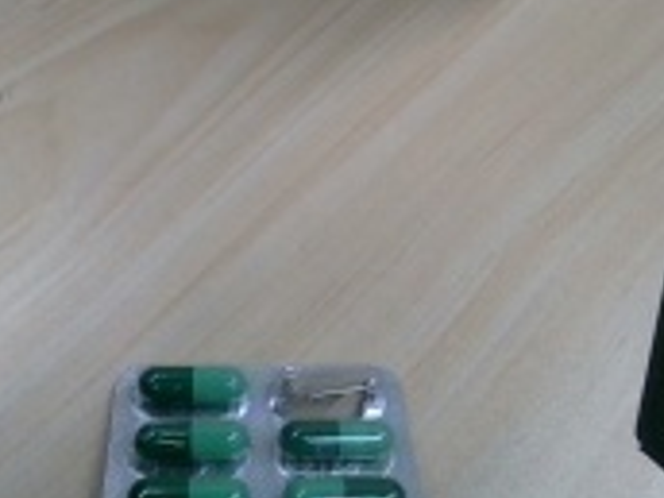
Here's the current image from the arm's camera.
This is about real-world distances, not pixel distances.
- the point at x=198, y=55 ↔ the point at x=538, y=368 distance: 0.113 m
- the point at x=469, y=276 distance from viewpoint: 0.193 m
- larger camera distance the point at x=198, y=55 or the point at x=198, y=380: The point at x=198, y=55
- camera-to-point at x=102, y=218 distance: 0.187 m
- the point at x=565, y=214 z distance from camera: 0.206 m
